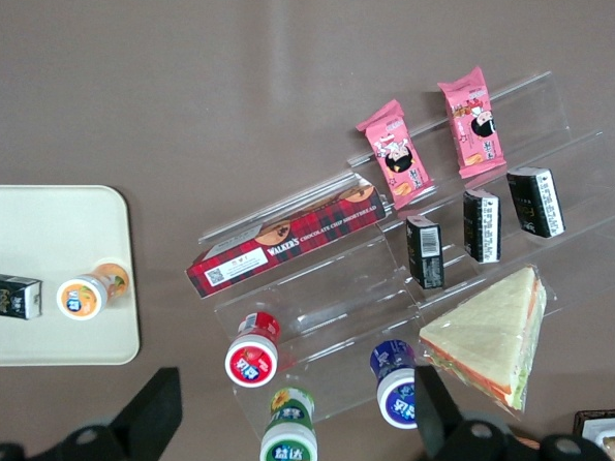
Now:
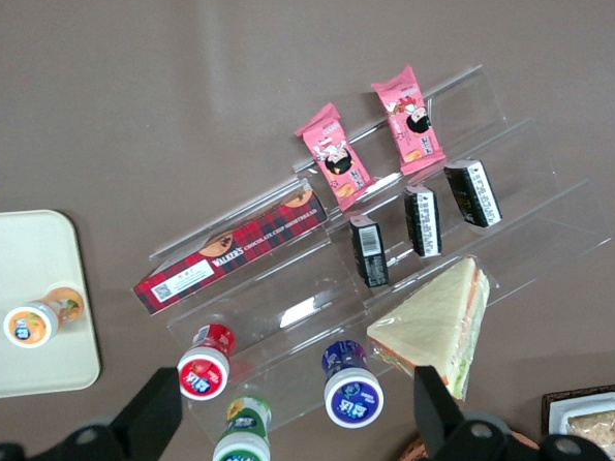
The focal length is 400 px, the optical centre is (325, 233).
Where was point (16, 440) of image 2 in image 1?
[54, 408]
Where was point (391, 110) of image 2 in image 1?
[456, 111]
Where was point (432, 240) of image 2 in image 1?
[492, 246]
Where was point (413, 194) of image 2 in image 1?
[478, 199]
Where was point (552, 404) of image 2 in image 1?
[586, 422]
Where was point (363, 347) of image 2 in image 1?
[412, 348]
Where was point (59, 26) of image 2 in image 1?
[130, 4]
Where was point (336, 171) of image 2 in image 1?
[395, 168]
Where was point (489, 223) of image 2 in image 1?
[551, 234]
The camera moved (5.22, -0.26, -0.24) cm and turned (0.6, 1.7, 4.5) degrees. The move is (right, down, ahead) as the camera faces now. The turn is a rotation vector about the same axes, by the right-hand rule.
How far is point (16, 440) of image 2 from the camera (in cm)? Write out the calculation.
In image 1: (54, 408)
Lens distortion: small
Corrected for the turn = (54, 408) rotated by (-0.6, -1.7, -4.5) degrees = (50, 438)
Disparity in x = 50 − 16 = 34 px
Pixels from centre = 50 − 325 = -275 px
Depth = (focal length × move right − pixels from centre × move ahead) / disparity = (400 × 5.22 − (-275) × (-0.24)) / 34 = (2088 − 66) / 34 = 2022 / 34 = 59.5 cm
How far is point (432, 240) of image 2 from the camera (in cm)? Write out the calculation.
In image 1: (492, 246)
Lens distortion: small
Corrected for the turn = (492, 246) rotated by (-0.6, -1.7, -4.5) degrees = (479, 237)
Disparity in x = 479 − 432 = 47 px
Pixels from centre = 479 − 325 = 154 px
Depth = (focal length × move right − pixels from centre × move ahead) / disparity = (400 × 5.22 − 154 × (-0.24)) / 47 = (2088 − (-36.96)) / 47 = 2124.96 / 47 = 45.2 cm
